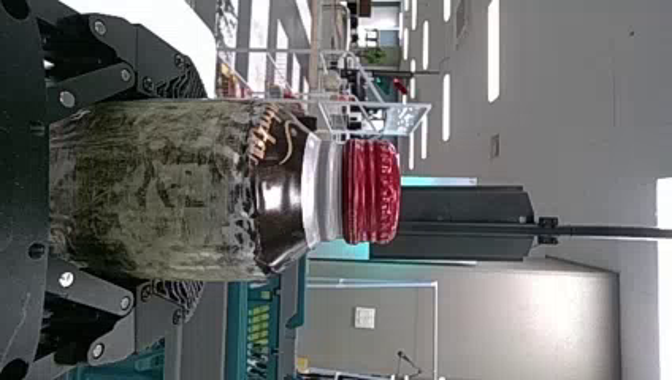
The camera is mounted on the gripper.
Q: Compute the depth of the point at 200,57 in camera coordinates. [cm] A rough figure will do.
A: 68 cm.
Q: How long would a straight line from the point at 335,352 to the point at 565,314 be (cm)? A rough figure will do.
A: 147 cm.
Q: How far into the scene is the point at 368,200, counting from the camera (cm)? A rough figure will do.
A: 13 cm.
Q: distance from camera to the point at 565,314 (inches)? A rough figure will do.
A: 84 in.
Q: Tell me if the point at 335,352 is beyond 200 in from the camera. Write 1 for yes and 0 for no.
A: 0
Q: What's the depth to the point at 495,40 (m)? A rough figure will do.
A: 4.39 m.
